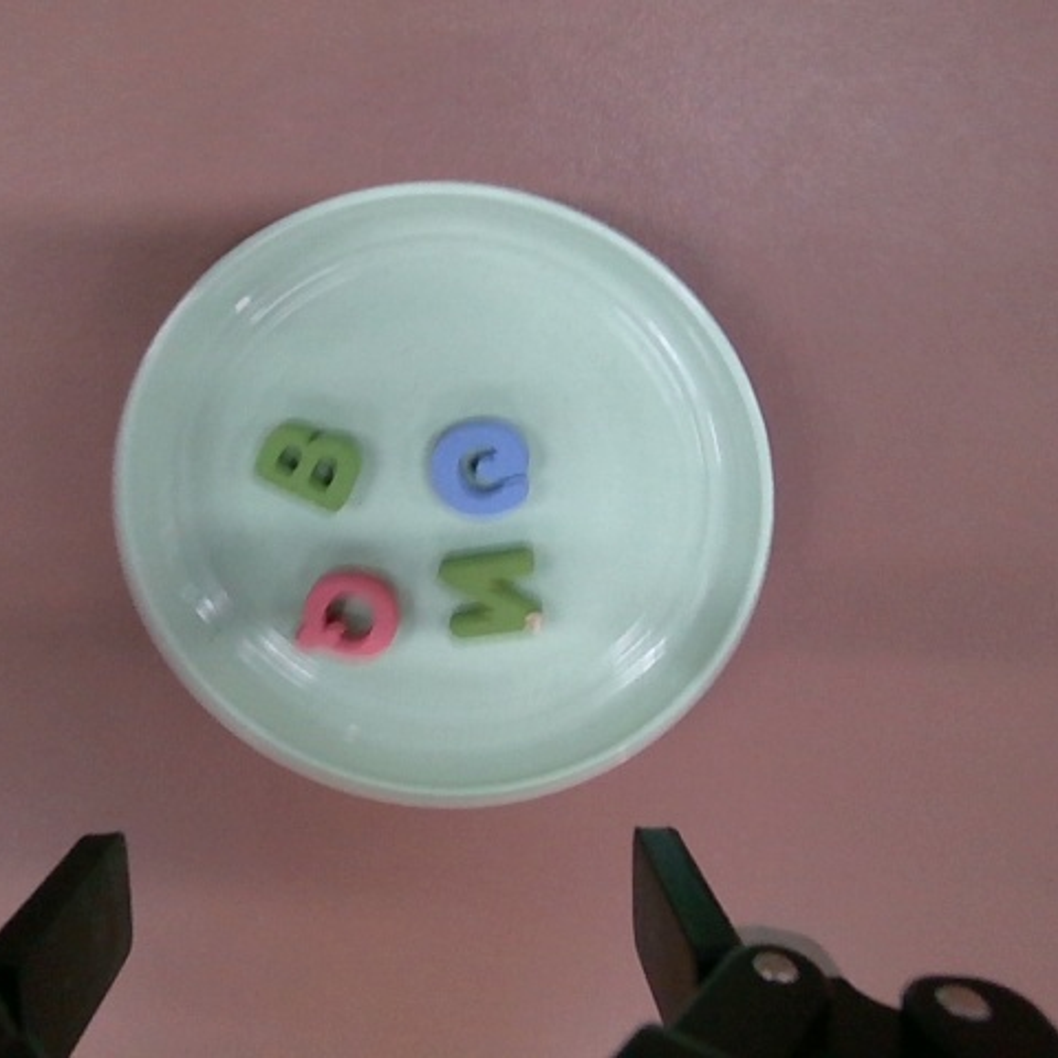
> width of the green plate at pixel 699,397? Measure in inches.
7.7 in, roughly.
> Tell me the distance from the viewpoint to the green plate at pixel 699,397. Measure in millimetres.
Approximately 250 mm.
